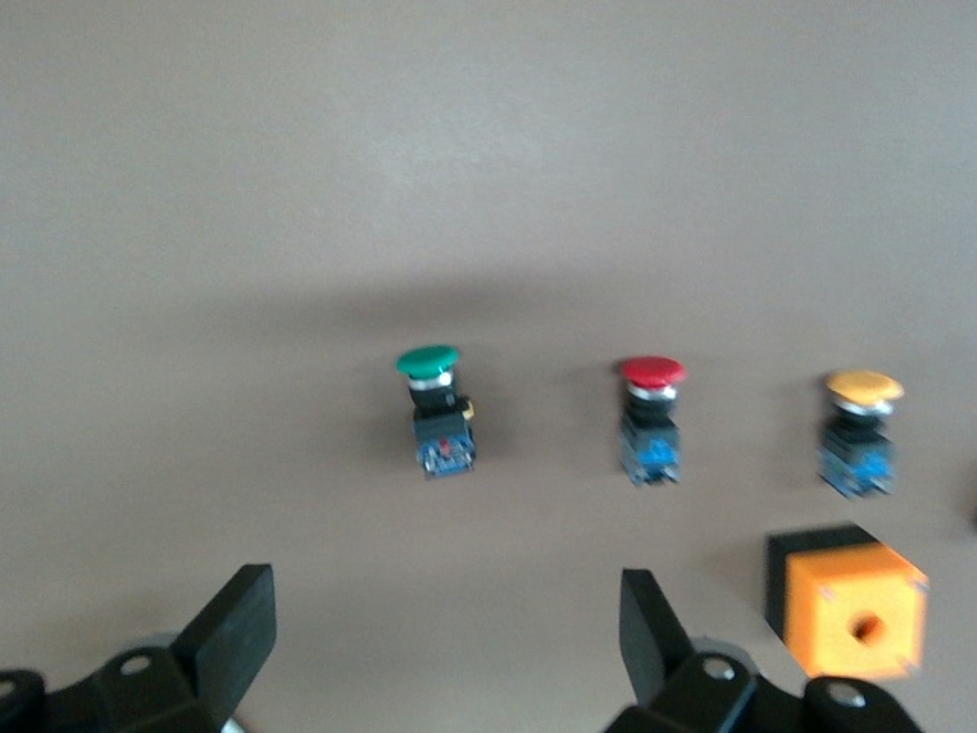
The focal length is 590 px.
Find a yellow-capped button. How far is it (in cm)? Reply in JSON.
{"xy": [858, 431], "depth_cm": 38.8}
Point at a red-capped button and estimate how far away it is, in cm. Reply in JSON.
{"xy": [652, 416], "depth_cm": 37.4}
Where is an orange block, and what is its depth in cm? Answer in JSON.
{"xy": [848, 603], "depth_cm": 38.1}
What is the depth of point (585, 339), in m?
0.389
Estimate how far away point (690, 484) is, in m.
0.421
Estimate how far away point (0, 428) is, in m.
0.377
